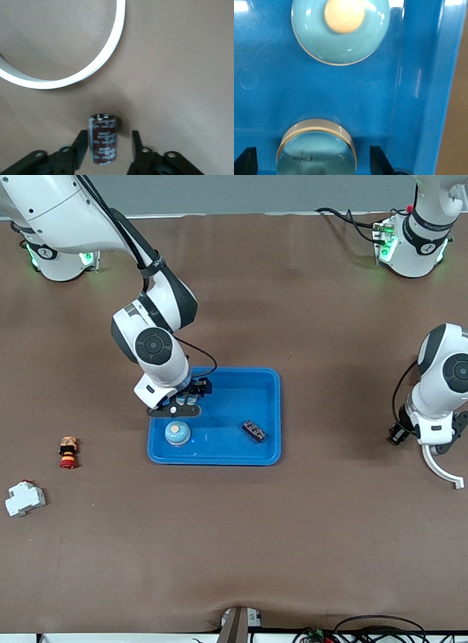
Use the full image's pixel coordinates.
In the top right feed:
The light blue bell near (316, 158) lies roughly 37 mm from the fingertips.
